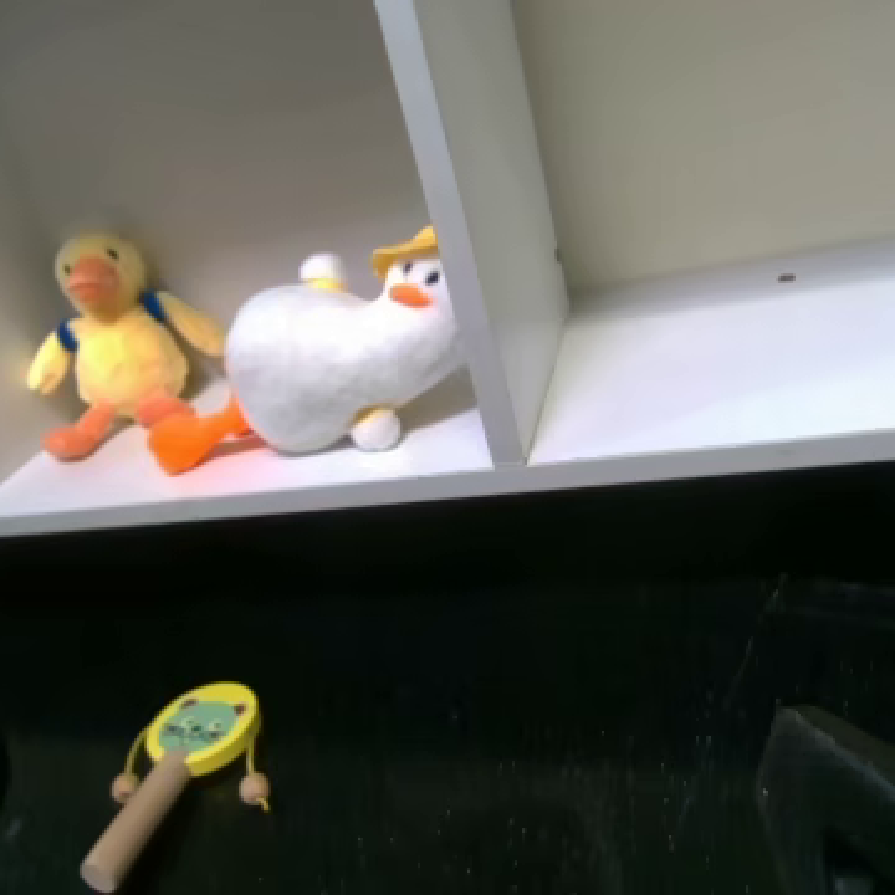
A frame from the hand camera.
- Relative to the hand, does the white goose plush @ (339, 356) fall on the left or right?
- left
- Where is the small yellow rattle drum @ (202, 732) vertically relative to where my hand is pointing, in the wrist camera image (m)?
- down by 0.191 meters
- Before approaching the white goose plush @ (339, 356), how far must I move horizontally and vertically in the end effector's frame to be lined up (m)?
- left by 0.028 meters; down by 0.055 meters
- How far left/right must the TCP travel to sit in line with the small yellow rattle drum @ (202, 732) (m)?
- left by 0.084 meters
